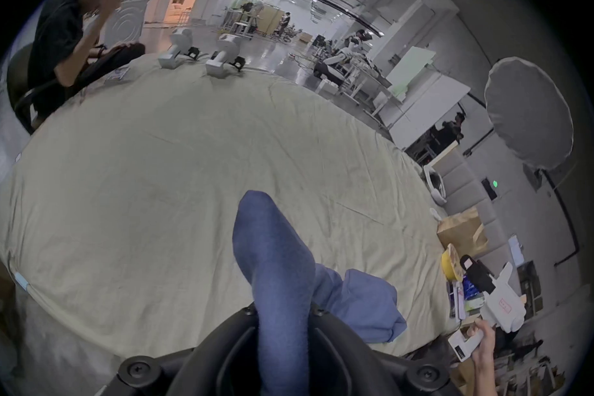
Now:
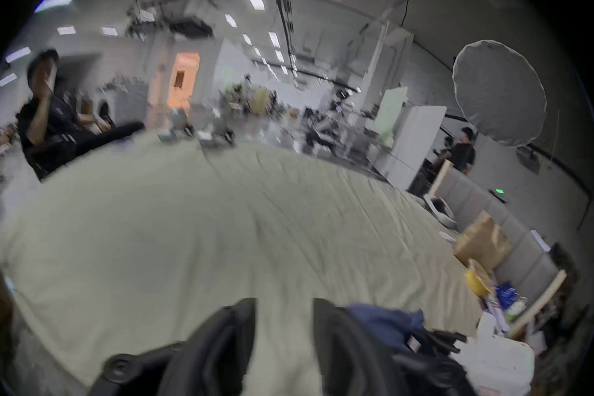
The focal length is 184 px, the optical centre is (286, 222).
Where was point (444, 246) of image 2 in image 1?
[431, 223]
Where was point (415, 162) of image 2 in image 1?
[421, 125]
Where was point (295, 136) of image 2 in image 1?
[302, 63]
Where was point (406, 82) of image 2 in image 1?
[435, 47]
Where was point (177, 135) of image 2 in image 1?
[180, 58]
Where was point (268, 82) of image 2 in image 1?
[282, 3]
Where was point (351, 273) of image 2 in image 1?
[350, 238]
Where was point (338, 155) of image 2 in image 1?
[344, 93]
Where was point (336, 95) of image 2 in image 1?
[355, 34]
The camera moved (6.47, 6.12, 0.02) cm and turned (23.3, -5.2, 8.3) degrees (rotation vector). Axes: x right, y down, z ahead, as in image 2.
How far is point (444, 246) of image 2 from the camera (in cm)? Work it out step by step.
Match in image 1: (431, 223)
Lens distortion: too large to triangulate
Estimated depth ≈ 61.7 cm
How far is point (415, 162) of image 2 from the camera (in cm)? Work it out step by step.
Match in image 1: (421, 125)
Lens distortion: too large to triangulate
Estimated depth ≈ 247.0 cm
